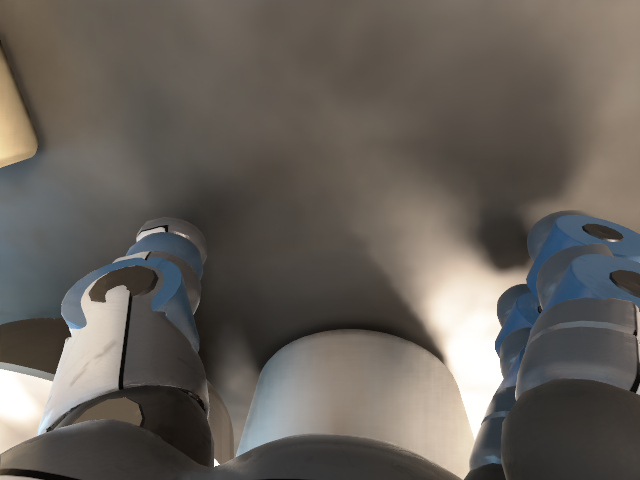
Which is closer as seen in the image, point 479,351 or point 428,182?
point 428,182

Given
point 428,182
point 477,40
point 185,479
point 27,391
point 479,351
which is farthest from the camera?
point 27,391

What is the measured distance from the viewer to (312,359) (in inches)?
5.33

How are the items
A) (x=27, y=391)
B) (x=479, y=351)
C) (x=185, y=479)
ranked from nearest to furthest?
(x=185, y=479) < (x=479, y=351) < (x=27, y=391)

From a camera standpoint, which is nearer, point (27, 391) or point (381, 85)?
point (381, 85)

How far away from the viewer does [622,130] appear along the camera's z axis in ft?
0.312

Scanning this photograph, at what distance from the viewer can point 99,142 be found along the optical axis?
113 millimetres

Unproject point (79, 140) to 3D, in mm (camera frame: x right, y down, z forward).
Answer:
(-89, -37, 114)

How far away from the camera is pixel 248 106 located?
0.102 metres

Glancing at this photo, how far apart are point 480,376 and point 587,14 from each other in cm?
15.3

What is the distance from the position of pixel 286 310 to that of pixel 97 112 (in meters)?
0.108

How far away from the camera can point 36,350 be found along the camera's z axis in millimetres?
113

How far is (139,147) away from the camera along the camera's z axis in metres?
0.113

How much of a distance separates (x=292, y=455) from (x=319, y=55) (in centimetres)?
9.8

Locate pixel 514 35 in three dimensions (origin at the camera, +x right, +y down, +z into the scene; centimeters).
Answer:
(5.4, -5.7, 8.5)

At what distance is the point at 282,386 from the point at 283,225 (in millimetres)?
69

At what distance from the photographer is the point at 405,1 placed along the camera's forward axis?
0.275ft

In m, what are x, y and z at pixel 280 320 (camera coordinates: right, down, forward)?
(-0.020, 0.040, 0.153)

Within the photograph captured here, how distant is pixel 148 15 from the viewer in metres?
0.091

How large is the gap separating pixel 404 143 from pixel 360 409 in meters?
0.095

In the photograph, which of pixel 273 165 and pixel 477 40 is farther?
pixel 273 165

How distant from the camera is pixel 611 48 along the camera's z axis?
85 millimetres

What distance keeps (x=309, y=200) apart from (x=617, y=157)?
0.102m
